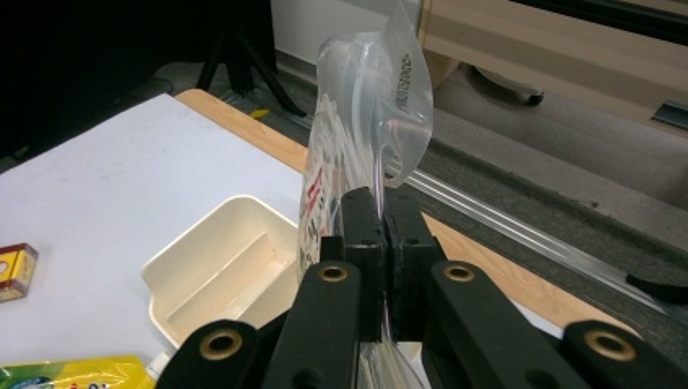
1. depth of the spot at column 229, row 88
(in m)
1.72 m
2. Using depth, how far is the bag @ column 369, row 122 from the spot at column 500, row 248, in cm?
116 cm
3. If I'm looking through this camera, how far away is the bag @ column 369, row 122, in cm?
13 cm
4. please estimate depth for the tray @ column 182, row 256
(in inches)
13 in
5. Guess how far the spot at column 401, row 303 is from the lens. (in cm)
8 cm
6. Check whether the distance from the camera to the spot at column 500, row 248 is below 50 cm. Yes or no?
No
